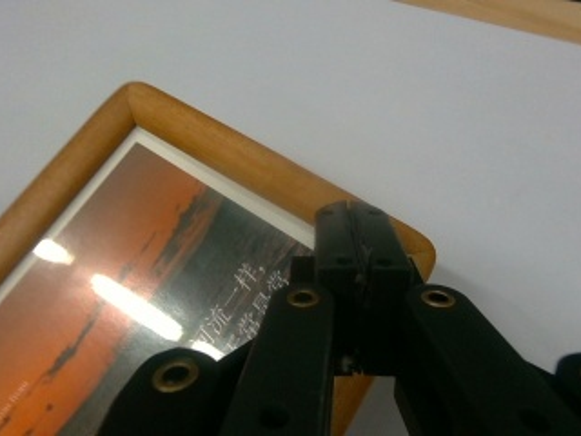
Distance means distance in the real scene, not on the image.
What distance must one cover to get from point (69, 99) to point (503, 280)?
0.900 feet

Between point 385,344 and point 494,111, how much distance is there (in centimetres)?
17.7

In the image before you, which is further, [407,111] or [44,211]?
[407,111]

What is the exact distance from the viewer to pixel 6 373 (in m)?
0.096

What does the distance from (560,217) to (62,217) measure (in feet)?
0.618

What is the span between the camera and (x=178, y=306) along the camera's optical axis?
0.097m

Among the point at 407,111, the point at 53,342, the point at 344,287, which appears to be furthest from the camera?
the point at 407,111

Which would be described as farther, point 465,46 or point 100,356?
point 465,46

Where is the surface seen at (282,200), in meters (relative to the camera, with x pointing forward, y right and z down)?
(0.103, -0.002, -0.004)

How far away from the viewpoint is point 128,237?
10.4 cm

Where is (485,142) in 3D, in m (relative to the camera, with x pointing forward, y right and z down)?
(0.195, 0.099, -0.038)

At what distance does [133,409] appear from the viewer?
50 mm

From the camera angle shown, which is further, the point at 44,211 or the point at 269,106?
the point at 269,106

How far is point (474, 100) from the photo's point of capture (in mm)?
213

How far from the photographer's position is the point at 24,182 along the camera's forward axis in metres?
0.223

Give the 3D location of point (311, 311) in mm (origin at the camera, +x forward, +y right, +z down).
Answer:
(68, 4, 16)

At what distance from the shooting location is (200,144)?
0.108 metres

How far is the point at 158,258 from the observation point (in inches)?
4.00

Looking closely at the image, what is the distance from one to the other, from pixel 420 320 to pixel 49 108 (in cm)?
27.7

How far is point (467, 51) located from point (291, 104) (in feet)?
0.378

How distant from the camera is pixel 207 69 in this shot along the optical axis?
26.0 cm

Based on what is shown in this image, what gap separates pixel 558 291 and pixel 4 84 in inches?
13.93

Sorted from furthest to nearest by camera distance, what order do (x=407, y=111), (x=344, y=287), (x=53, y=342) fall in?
(x=407, y=111), (x=53, y=342), (x=344, y=287)
